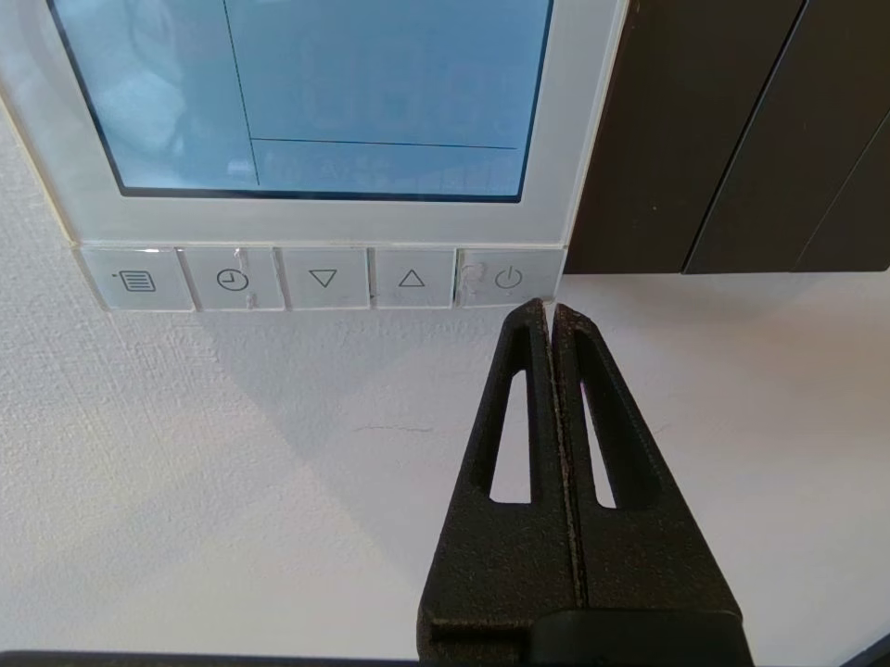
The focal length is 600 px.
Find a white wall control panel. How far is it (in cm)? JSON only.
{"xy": [312, 228], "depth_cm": 10.4}
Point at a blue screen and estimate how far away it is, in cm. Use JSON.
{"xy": [324, 94], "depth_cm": 8.7}
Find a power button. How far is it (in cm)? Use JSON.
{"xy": [507, 277], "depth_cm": 11.5}
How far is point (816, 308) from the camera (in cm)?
16.5
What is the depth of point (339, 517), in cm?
20.5
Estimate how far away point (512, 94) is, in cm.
9.1
